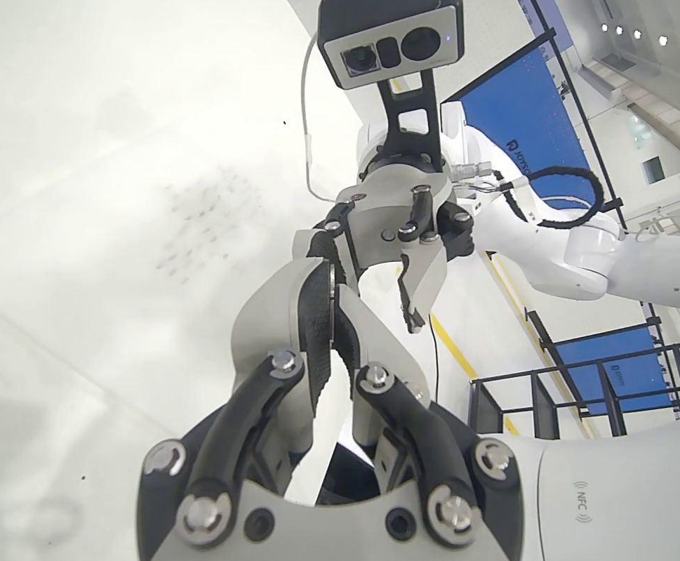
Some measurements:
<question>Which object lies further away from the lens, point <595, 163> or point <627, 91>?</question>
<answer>point <627, 91></answer>
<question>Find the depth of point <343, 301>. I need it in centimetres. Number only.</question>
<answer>11.5</answer>
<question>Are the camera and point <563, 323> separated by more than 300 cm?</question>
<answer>Yes.</answer>
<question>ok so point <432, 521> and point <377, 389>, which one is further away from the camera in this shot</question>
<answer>point <377, 389></answer>
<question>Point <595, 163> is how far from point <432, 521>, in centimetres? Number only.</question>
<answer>353.6</answer>
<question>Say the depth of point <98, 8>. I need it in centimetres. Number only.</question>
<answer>27.9</answer>
